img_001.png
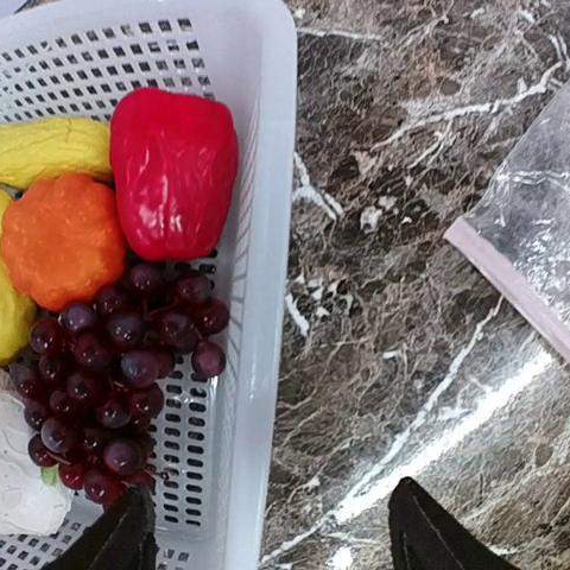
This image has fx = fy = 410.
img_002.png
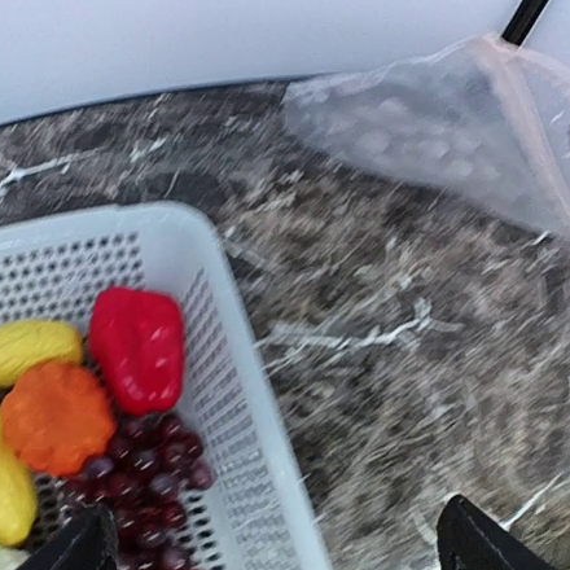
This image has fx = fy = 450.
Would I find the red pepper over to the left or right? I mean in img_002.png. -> left
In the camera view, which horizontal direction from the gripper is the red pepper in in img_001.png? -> left
